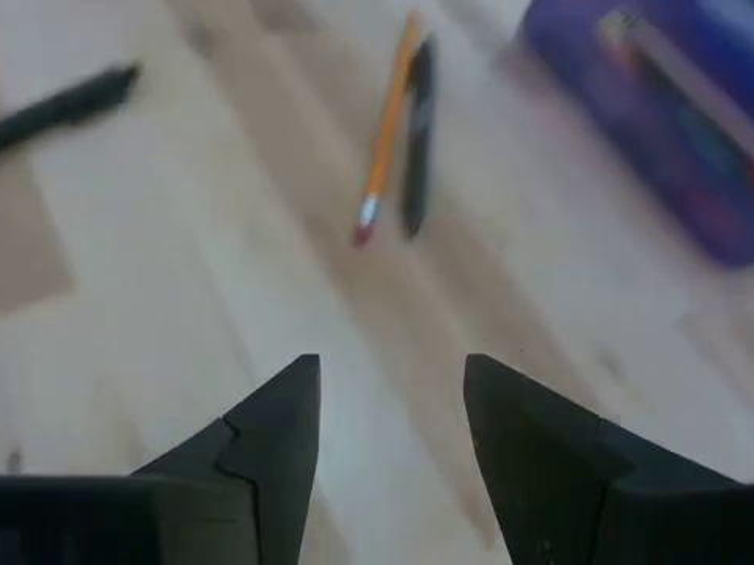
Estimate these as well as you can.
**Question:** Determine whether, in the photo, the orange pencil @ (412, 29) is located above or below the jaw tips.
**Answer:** above

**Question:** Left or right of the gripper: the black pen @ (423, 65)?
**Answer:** right

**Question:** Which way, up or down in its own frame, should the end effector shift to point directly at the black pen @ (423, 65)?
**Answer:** up

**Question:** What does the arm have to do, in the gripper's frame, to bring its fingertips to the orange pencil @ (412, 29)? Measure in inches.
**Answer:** right: 1.1; up: 3.7; forward: 9.7

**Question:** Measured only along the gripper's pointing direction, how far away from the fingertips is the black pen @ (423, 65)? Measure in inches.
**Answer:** 8.6

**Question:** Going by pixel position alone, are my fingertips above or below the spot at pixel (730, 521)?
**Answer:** above

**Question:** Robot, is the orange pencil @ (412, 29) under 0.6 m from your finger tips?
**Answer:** yes

